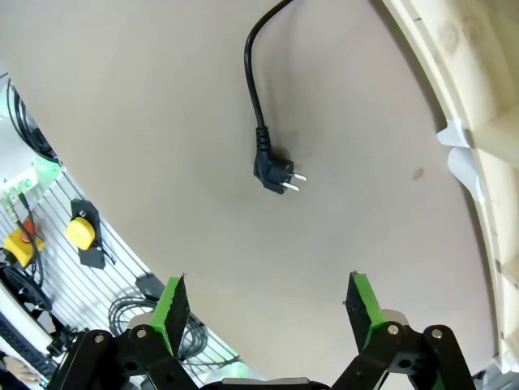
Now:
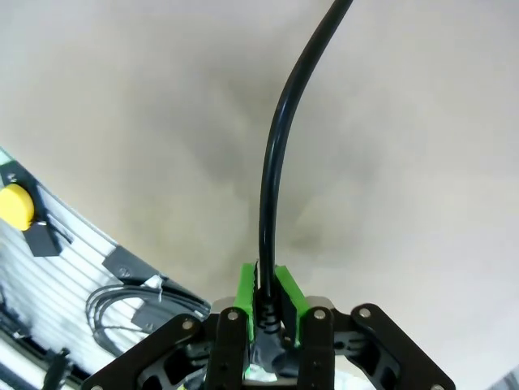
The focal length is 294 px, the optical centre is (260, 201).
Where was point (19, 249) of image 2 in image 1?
[69, 255]
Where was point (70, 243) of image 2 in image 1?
[113, 263]
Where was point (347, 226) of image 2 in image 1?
[278, 312]
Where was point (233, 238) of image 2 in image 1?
[229, 306]
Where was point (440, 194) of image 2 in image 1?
[326, 308]
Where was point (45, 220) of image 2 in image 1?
[100, 246]
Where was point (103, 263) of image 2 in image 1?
[135, 282]
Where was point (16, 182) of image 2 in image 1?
[84, 217]
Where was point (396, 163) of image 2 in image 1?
[305, 294]
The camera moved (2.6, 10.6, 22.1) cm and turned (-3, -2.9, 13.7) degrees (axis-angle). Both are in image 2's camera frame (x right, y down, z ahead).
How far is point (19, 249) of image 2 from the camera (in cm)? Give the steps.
Match in image 1: (69, 255)
Lens distortion: too large to triangulate
Depth by eye ≈ 35.7 cm
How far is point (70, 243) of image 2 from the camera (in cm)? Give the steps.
Match in image 1: (113, 263)
Lens distortion: too large to triangulate
Depth by eye ≈ 34.9 cm
